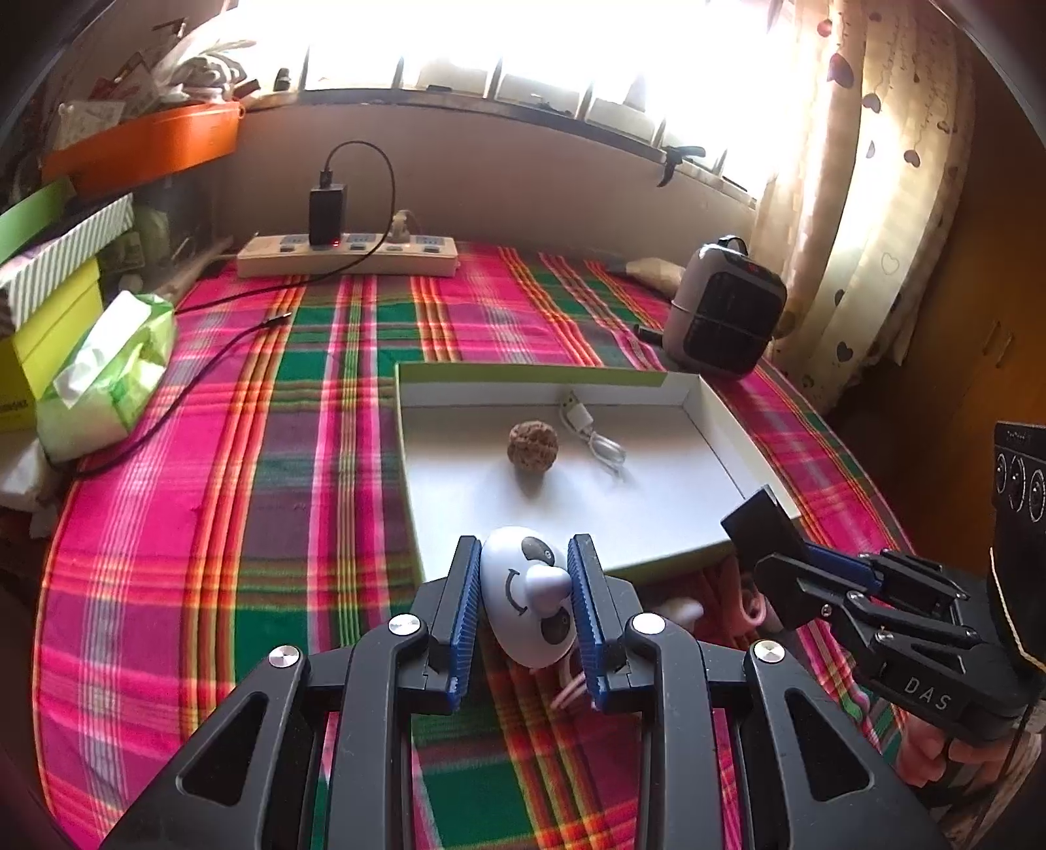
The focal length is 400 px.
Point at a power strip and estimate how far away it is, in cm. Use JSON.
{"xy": [267, 255], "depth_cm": 33.5}
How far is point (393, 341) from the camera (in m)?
0.302
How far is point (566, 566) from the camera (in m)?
0.120
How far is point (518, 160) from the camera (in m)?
0.481
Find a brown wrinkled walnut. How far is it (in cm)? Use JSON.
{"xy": [531, 441], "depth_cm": 22.1}
